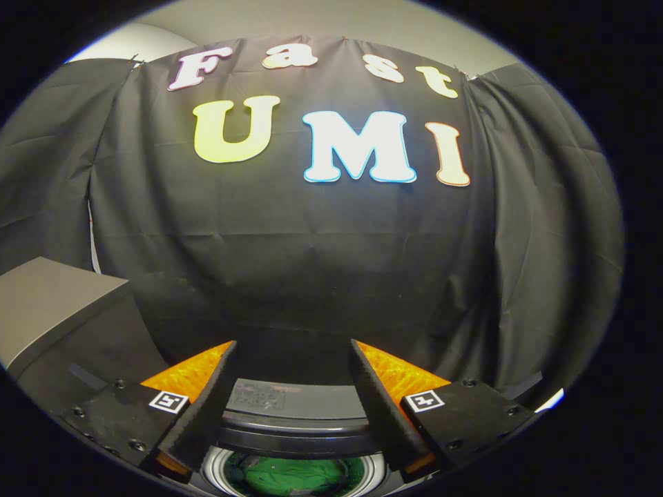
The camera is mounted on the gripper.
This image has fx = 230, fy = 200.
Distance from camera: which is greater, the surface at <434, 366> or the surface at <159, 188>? surface at <434, 366>
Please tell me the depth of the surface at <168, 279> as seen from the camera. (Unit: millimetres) 673
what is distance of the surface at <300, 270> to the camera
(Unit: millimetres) 715
